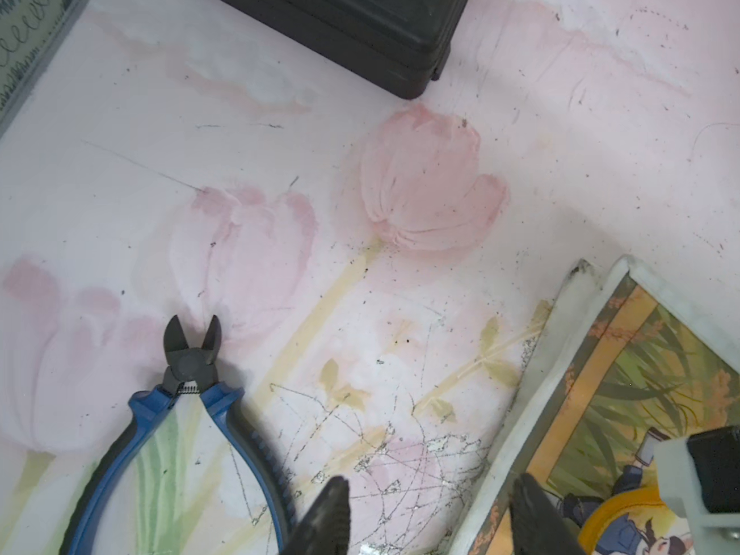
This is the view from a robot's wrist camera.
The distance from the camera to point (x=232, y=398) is 23.3 centimetres.
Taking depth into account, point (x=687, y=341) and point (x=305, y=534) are 28.9 centimetres apart.
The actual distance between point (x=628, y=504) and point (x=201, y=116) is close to 38.1 centimetres.
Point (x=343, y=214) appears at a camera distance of 27.1 centimetres.
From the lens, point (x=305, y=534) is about 7.7 centimetres away.
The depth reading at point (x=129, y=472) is 24.6 centimetres.
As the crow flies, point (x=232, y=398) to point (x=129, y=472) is 7.5 centimetres.
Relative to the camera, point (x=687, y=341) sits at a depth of 24.0 centimetres.
